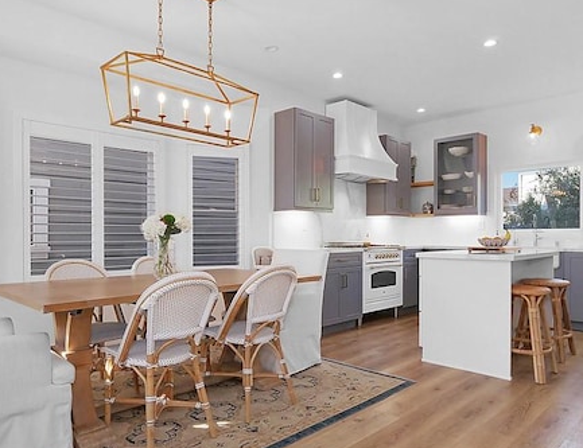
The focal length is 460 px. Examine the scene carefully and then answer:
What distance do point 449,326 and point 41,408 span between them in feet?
9.93

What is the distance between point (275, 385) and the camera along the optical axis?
3.17m

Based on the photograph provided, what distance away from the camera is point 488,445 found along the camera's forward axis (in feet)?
7.61

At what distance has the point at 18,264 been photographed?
140 inches

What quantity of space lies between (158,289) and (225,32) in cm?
278

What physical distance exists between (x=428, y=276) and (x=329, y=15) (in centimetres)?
228

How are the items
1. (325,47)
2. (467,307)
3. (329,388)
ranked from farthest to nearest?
(325,47) > (467,307) > (329,388)

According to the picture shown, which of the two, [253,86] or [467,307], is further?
[253,86]

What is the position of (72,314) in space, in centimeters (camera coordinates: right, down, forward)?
(-112, 46, 224)

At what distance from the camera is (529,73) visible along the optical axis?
5.25m

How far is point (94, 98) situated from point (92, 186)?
2.61 feet

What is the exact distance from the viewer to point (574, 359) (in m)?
4.01

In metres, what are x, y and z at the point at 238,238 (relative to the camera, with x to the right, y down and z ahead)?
(-0.59, 0.17, 5.08)

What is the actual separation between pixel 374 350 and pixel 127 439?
8.45ft

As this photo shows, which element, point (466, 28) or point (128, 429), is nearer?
point (128, 429)

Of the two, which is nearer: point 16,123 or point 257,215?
point 16,123

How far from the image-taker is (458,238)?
6798 millimetres

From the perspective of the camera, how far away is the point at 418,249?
21.8 feet

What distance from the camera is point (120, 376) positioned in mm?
3393

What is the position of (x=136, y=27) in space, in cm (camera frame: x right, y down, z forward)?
(-130, -163, 386)

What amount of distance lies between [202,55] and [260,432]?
11.6ft

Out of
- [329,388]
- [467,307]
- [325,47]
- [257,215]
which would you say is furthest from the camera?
[257,215]

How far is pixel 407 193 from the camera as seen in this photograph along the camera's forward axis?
6.97m
